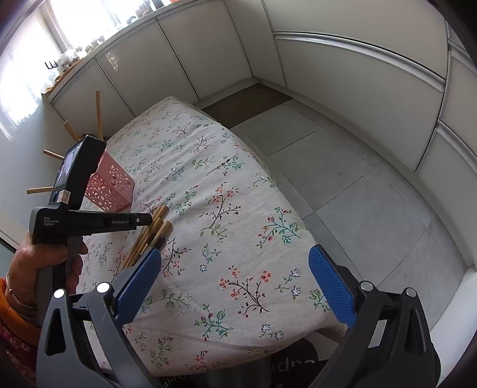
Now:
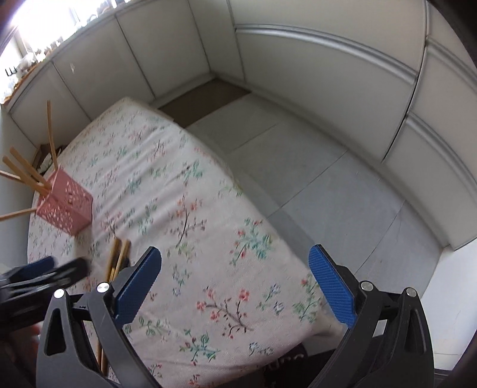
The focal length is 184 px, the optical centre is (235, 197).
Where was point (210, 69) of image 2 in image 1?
[252, 74]
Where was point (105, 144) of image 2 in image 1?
[150, 137]
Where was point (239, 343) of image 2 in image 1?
[253, 323]
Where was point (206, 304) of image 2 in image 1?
[229, 282]
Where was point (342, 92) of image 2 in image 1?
[377, 100]
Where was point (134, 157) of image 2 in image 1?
[177, 149]
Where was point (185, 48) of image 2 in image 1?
[227, 53]
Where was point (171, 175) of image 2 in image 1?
[212, 166]
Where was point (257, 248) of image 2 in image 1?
[283, 234]
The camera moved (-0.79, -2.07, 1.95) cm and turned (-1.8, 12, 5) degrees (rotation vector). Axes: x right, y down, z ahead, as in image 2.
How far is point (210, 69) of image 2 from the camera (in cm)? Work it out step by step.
Same point in image 1: (252, 74)
Lens distortion: too large to triangulate
Estimated depth ≈ 100.7 cm
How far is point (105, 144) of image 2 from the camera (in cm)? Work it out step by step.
Same point in image 1: (150, 137)
Lens distortion: too large to triangulate
Estimated depth ≈ 37.3 cm
